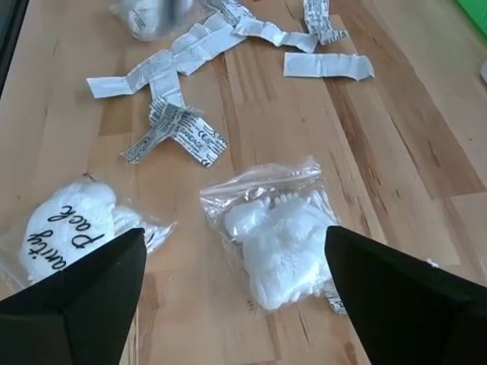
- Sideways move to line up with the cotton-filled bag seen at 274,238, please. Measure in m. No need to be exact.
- 0.03 meters to the right, approximately.
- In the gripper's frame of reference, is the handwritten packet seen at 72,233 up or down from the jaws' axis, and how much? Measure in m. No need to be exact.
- You'd move 0.05 meters down.
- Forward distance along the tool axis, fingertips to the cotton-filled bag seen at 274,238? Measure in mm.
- About 91 millimeters, forward only.
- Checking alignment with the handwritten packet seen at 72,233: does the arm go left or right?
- That's left.
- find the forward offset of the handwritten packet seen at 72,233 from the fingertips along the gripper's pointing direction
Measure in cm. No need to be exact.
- That'd be 10 centimeters.
